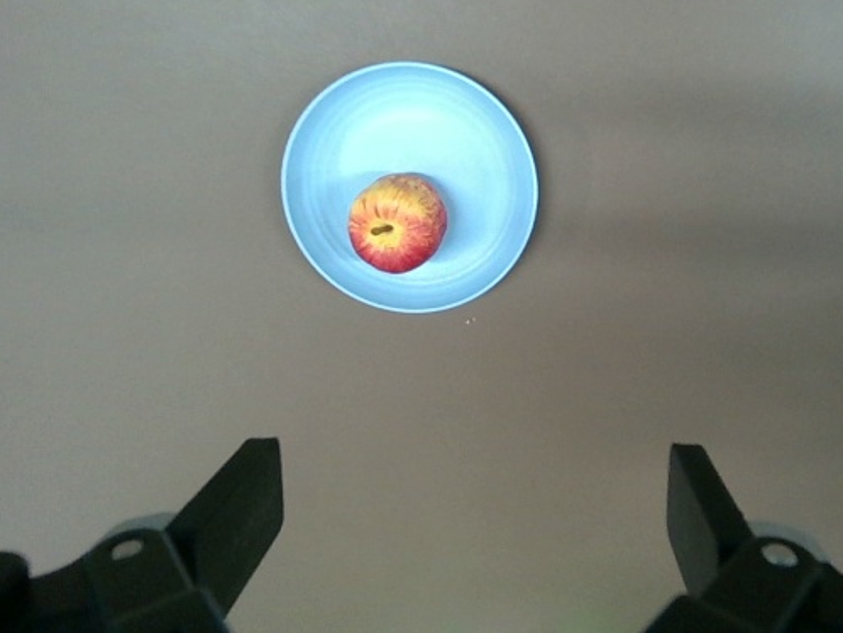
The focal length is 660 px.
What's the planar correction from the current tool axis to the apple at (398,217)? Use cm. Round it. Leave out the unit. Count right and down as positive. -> [-8, -5]
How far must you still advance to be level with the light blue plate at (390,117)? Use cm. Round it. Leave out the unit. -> 36
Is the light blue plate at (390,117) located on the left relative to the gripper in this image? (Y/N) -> Y
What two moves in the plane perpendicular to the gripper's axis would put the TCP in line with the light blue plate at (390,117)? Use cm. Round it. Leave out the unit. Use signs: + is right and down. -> [-9, -12]
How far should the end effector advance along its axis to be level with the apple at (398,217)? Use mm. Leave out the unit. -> 314
